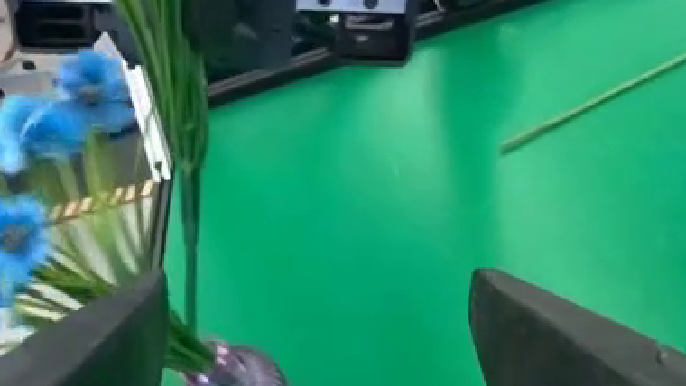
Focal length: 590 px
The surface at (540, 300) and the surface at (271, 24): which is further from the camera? The surface at (271, 24).
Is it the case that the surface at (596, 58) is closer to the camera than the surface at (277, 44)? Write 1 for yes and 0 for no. 0
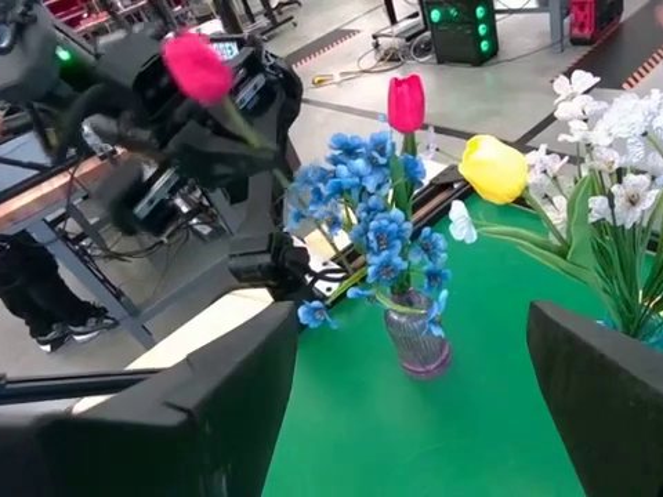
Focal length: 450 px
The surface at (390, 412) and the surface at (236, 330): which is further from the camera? The surface at (390, 412).
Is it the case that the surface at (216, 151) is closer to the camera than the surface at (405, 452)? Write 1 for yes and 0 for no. 1
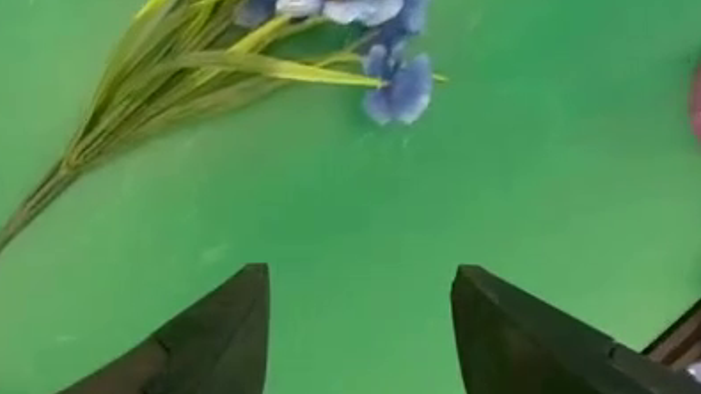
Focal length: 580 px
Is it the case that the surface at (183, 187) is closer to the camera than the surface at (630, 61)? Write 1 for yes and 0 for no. 1
